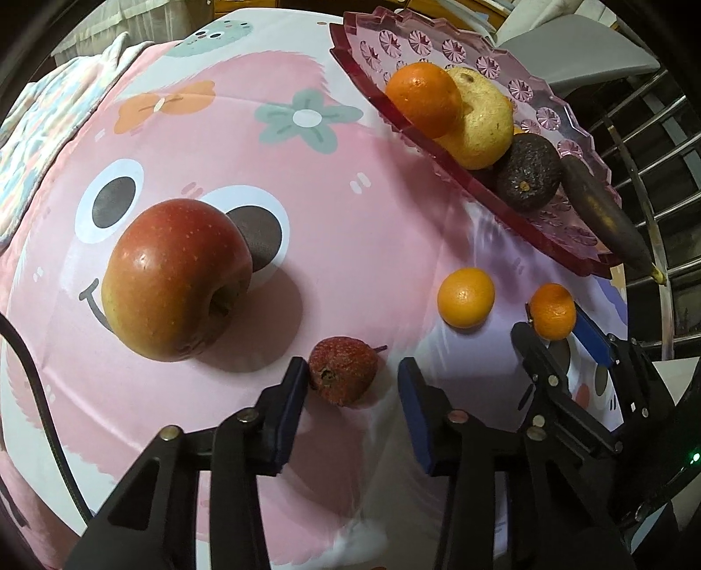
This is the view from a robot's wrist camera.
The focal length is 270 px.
<question>What distance separates the point at x=310, y=185 from the camera in m? Tell me briefly.</question>
<answer>Roughly 0.153 metres.</answer>
<question>camera to the point at x=470, y=331 longer than camera to the point at x=265, y=349? Return a boolean.</question>
<answer>True</answer>
<question>Pick the nearer of the point at x=168, y=222 and the point at x=276, y=203. Tell me briefly.</question>
<answer>the point at x=168, y=222</answer>
<question>I want to know how far the point at x=311, y=274 is from the camera. In m, please. Tell me briefly.</question>
<answer>Looks like 0.142 metres.</answer>
<question>what depth is the point at x=457, y=110 at
In m, please. Answer in a sentence.</question>
<answer>I'd say 0.108 metres.</answer>
<question>Give an estimate of the distance between the point at x=310, y=185 and the point at x=311, y=274. In m, please. Tell me briefly.</question>
<answer>Roughly 0.056 metres in a straight line.</answer>
<question>how far away is the point at x=470, y=331 from the point at x=168, y=222
In m, please. Answer in a sentence.</question>
<answer>I get 0.165 metres.</answer>
